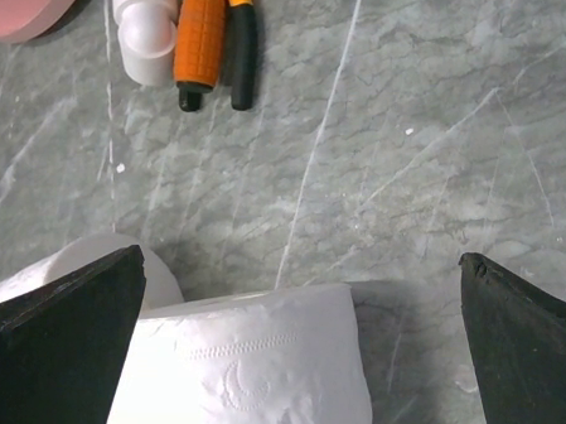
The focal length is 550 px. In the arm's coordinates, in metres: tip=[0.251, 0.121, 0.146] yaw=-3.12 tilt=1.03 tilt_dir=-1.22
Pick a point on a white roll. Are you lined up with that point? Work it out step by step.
White roll: at (240, 419)
Where the gripper would land, going straight down: (441, 249)
Offset right in the image ≈ -0.046 m
Offset up in the image ≈ -0.061 m
Image right, in the arm's axes = (cos(yaw), sin(yaw)) = (cos(-3.12), sin(-3.12)) = (-1.000, -0.022)
Image up, in the arm's axes = (-sin(yaw), cos(yaw)) = (0.022, -1.000)
Move = offset right × image right + offset up × image up = -0.046 × (-1.000, -0.022) + (-0.061) × (0.022, -1.000) = (0.045, 0.062) m
Target = tip + move = (0.251, 0.121) + (0.045, 0.062) = (0.296, 0.183) m
Length of the move = √(0.045² + 0.062²) = 0.077 m
Lined up (within 0.02 m)? 0.077 ≥ 0.02, so no
